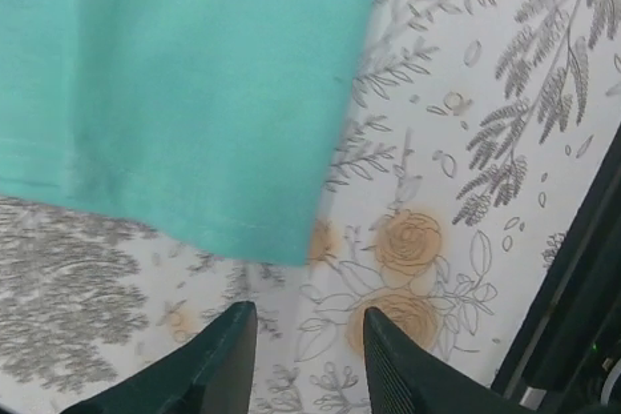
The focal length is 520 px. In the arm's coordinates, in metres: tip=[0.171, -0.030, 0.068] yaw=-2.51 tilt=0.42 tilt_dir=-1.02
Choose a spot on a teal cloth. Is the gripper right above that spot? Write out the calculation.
Teal cloth: pixel (153, 76)
Spot straight below the gripper: (301, 232)
Gap right in the image: about -0.050 m
Gap up in the image: about 0.058 m
Image right, in the arm's axes = (cos(yaw), sin(yaw)) = (cos(-2.51), sin(-2.51)) = (-0.807, -0.590)
Image up, in the arm's axes = (-sin(yaw), cos(yaw)) = (0.590, -0.807)
Move = gap right * image right + gap up * image up = -0.050 * (-0.807, -0.590) + 0.058 * (0.590, -0.807) = (0.075, -0.017) m
Target = tip + move = (0.171, -0.030) + (0.075, -0.017) = (0.246, -0.047) m
Length of the move = sqrt(0.075^2 + (-0.017)^2) = 0.077 m
Lined up (within 0.02 m)? 0.077 >= 0.02, so no
